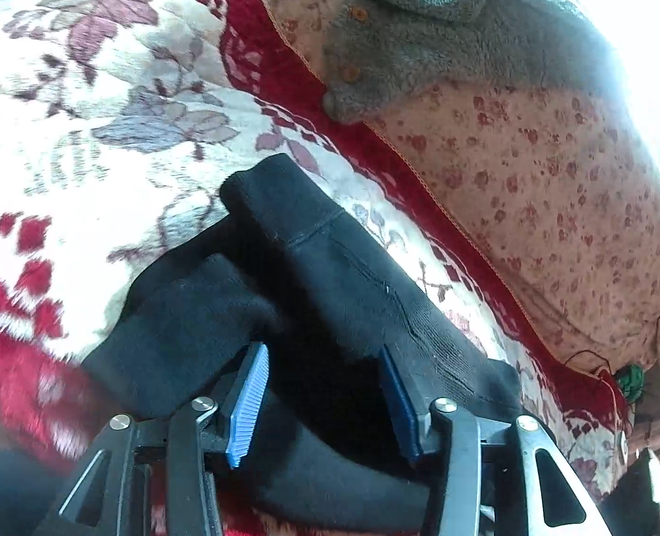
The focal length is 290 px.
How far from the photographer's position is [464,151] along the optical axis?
384 millimetres

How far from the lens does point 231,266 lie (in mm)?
127

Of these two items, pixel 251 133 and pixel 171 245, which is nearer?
pixel 171 245

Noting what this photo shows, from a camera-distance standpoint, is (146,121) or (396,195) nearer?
(146,121)

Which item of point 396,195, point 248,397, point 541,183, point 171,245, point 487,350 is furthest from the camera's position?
point 541,183

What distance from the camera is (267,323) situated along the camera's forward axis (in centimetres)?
12.0

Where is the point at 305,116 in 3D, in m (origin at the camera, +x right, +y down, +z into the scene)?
(-0.030, -0.198, 0.339)

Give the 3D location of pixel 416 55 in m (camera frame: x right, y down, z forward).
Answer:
(0.120, -0.295, 0.305)

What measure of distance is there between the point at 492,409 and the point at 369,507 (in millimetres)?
113

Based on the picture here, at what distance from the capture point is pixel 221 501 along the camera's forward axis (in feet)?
0.319

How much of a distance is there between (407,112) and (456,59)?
12.0cm

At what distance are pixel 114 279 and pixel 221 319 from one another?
7.1 centimetres

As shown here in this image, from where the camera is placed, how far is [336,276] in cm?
13.3

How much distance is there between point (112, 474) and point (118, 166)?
18.9 centimetres

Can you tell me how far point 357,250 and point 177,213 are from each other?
11.2cm

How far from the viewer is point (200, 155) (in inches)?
7.50

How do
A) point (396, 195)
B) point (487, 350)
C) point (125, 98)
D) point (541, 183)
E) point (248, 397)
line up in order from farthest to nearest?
point (541, 183)
point (396, 195)
point (487, 350)
point (125, 98)
point (248, 397)

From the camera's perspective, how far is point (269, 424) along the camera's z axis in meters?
0.111

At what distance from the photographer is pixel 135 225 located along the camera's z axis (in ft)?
0.460

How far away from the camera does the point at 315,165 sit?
273mm

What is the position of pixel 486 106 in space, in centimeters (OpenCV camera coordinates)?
(25.5, -26.4, 36.3)

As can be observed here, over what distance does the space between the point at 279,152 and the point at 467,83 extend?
0.344m

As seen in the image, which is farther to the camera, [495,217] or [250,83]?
[495,217]
